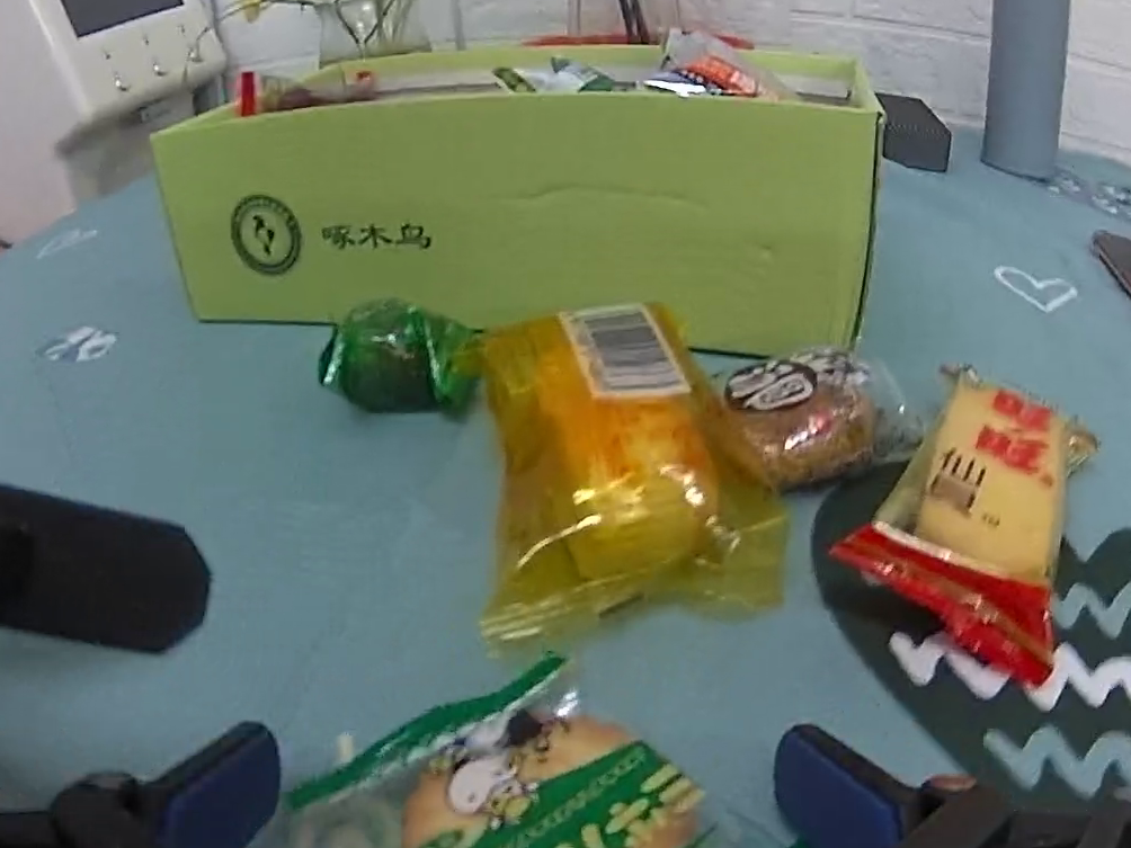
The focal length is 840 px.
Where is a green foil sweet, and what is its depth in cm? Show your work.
Pixel: (390, 363)
Edges: (386, 414), (418, 308)
Size in pixels = sqrt((418 - 386)^2 + (414 - 308)^2) = 111 px
Physical size ≈ 3.5 cm
Distance = focal length * physical size / size in pixels = 840 * 3.5 / 111 = 26.5 cm
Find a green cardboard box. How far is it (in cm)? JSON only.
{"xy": [521, 232], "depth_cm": 27.8}
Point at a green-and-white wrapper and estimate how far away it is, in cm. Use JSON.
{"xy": [549, 836], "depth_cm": 11.6}
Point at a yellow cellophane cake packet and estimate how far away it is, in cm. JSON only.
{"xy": [606, 482], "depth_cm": 18.2}
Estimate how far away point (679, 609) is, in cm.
19.3
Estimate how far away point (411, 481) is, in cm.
24.1
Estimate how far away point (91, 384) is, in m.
0.316
